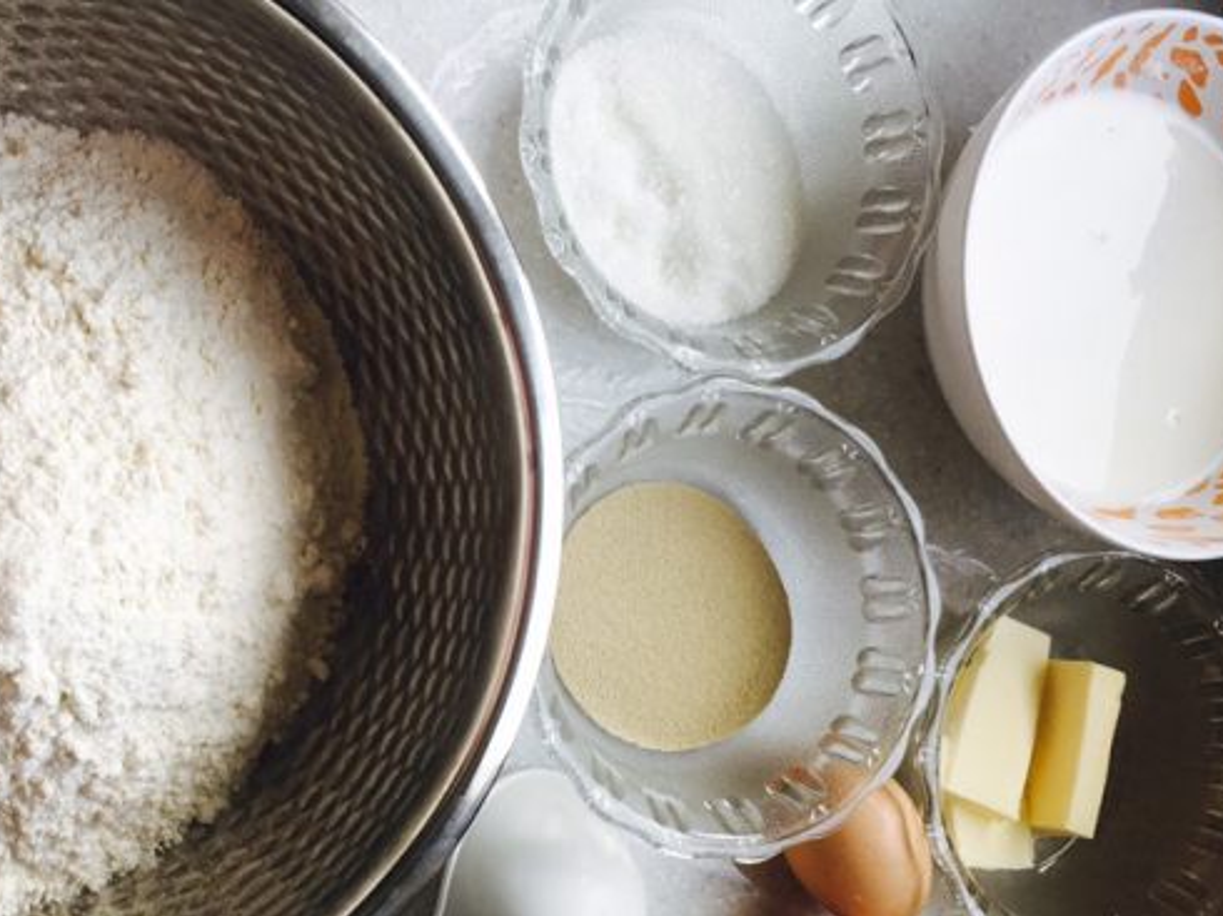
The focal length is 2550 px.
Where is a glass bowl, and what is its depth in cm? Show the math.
Position in the image: (829, 622)
Edge pixels: (755, 857), (784, 393)
Span in the image = sqrt((784 - 755)^2 + (857 - 393)^2) = 465 px
Real span ≈ 11.9 cm
Distance from the camera = focal length * real span / span in the image = 2550 * 11.9 / 465 = 65.3 cm
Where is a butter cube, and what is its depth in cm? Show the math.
Position in the image: (994, 717)
Edge pixels: (977, 804), (1014, 620)
Span in the image = sqrt((1014 - 977)^2 + (804 - 620)^2) = 188 px
Real span ≈ 4.8 cm
Distance from the camera = focal length * real span / span in the image = 2550 * 4.8 / 188 = 65.1 cm
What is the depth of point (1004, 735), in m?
0.65
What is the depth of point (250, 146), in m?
0.60
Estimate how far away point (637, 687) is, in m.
0.64
